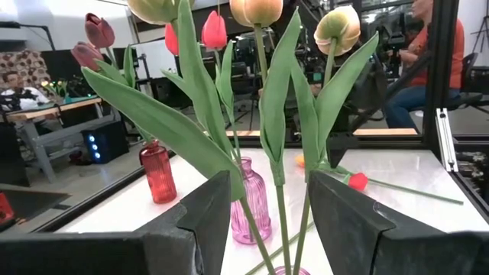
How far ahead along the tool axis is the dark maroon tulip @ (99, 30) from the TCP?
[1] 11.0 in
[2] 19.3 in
[1] 11.0 in
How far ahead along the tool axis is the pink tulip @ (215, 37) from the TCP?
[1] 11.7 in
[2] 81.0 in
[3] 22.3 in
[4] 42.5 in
[1] 11.7 in
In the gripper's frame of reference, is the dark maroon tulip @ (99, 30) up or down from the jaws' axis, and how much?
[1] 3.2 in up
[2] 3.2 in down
[1] 3.2 in up
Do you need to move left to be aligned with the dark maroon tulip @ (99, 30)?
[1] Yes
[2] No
[1] Yes
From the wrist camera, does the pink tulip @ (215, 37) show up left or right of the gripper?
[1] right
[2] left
[2] left
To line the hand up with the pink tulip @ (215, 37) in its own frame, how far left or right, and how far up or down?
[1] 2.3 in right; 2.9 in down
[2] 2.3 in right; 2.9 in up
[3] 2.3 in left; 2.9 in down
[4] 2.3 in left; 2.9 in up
[4] 2.3 in left; 2.9 in up
